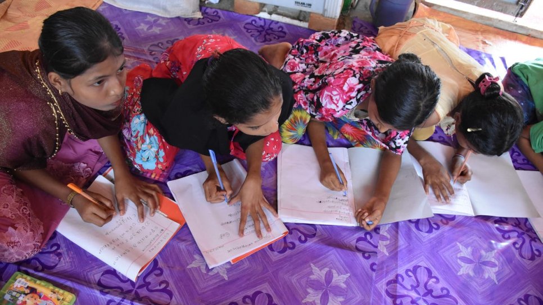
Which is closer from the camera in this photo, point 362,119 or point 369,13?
point 362,119

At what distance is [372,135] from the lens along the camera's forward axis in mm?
1217

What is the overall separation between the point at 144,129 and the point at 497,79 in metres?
1.15

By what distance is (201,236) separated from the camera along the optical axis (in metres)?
1.03

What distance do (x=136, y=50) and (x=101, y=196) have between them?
82 cm

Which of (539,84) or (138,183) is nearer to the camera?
(138,183)

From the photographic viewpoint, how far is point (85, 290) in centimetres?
94

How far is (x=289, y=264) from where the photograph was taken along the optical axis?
1.04 metres

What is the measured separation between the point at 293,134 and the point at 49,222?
81 cm

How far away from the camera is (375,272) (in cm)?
105

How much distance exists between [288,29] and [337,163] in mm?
876

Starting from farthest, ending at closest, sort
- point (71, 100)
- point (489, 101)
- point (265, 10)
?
point (265, 10) > point (489, 101) > point (71, 100)

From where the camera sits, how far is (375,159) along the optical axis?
1.27 m

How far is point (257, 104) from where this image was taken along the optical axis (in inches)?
31.0

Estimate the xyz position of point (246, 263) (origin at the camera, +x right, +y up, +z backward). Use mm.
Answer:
(-73, -322, -1028)

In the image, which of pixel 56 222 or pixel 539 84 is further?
pixel 539 84

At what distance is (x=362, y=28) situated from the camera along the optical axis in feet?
6.16

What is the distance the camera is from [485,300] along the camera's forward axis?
1.04m

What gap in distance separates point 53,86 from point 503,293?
4.49 feet

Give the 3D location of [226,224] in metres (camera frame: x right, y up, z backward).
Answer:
(-0.13, -0.22, -1.05)

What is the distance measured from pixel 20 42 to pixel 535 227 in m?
2.12

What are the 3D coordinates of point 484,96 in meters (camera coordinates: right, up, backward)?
(0.67, 0.17, -1.10)

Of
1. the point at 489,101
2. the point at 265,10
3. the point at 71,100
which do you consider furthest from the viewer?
the point at 265,10
